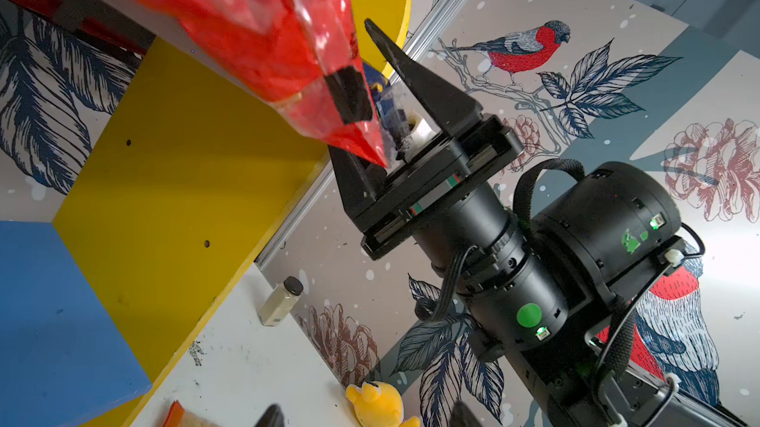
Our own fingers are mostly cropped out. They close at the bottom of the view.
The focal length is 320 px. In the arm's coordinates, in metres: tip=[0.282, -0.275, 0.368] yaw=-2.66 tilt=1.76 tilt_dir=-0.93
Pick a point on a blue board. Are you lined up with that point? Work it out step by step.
Blue board: at (23, 365)
Spot straight below the gripper: below the picture
Offset right in the picture ≈ -0.149 m
Offset up in the picture ≈ 0.121 m
Picture right, in the arm's axes = (cos(yaw), sin(yaw)) = (cos(-2.66), sin(-2.66)) = (-0.886, -0.463)
Picture up, in the arm's axes = (-sin(yaw), cos(yaw)) = (0.463, -0.886)
Move = offset right × picture right + offset up × picture up = -0.149 × (-0.886, -0.463) + 0.121 × (0.463, -0.886) = (0.188, -0.038) m
Target = tip + move = (0.282, -0.275) + (0.188, -0.038) = (0.470, -0.313) m
Length of the move = √(0.188² + (-0.038)²) = 0.192 m
Lined up (within 0.02 m)? 0.192 ≥ 0.02, so no
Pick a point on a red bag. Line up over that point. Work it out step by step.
Red bag: at (264, 10)
Spot straight below the gripper: below the picture
Offset right in the picture ≈ -0.083 m
Offset up in the picture ≈ 0.004 m
Picture right, in the arm's axes = (cos(yaw), sin(yaw)) = (cos(-2.66), sin(-2.66)) = (-0.886, -0.463)
Picture up, in the arm's axes = (-sin(yaw), cos(yaw)) = (0.463, -0.886)
Move = offset right × picture right + offset up × picture up = -0.083 × (-0.886, -0.463) + 0.004 × (0.463, -0.886) = (0.075, 0.035) m
Target = tip + move = (0.282, -0.275) + (0.075, 0.035) = (0.357, -0.240) m
Length of the move = √(0.075² + 0.035²) = 0.083 m
Already lined up (within 0.02 m)? 0.083 ≥ 0.02, so no
